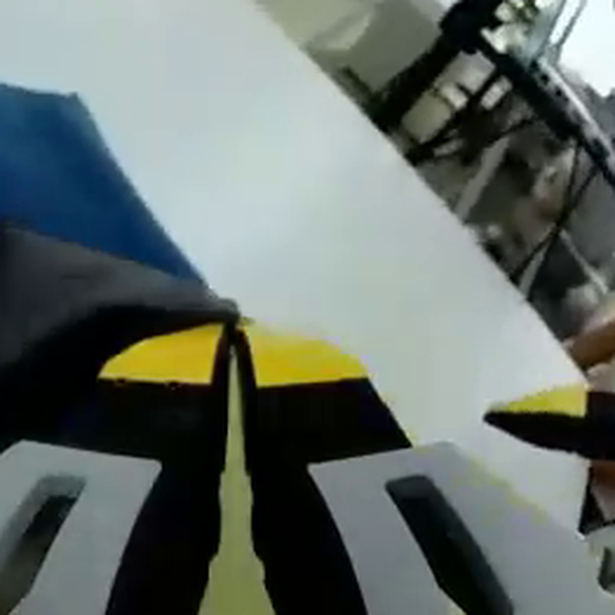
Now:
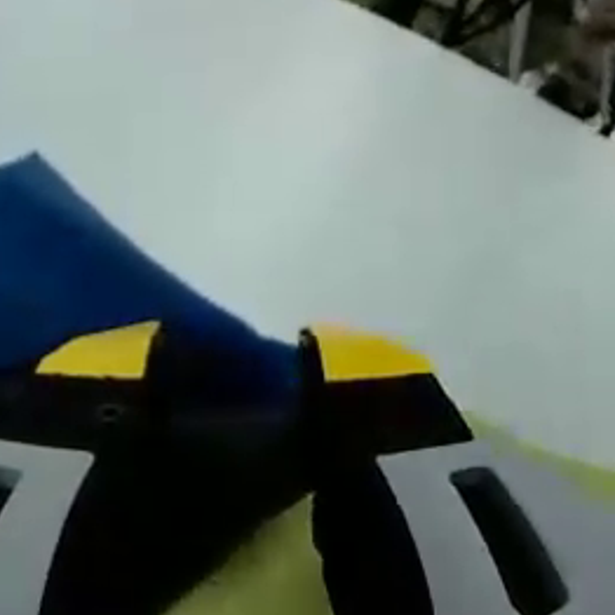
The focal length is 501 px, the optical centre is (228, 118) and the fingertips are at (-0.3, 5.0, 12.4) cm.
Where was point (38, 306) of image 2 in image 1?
[55, 203]
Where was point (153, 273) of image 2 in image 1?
[158, 233]
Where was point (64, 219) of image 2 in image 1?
[95, 158]
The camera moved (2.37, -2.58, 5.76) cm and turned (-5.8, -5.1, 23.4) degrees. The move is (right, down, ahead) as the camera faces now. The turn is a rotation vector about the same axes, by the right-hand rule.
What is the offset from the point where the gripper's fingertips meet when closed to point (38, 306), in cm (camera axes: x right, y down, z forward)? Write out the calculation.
Match in image 1: (55, 203)
Lens distortion: too large to triangulate
Estimated depth ≈ 15.3 cm
Right of the camera ≈ -6.5 cm
Down from the camera ≈ 6.4 cm
From the fingertips = (right, down, depth) - fingertips = (-6.5, 6.4, 15.3) - (-0.3, 5.0, 12.4) = (-6.2, 1.4, 2.9) cm
Would the fingertips close on that exact spot? no
